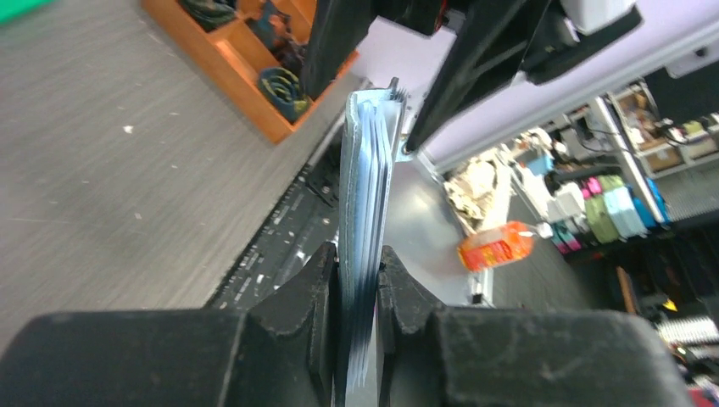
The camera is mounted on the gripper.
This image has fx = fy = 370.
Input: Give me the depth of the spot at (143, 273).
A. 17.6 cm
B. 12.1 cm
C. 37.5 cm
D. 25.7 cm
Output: C
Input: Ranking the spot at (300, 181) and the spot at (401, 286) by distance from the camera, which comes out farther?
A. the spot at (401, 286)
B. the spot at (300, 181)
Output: B
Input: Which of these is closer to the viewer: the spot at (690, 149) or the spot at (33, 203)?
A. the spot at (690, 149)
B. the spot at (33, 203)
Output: B
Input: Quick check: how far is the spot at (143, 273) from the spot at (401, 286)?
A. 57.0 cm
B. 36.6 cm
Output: B
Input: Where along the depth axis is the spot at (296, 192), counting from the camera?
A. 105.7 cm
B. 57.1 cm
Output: B
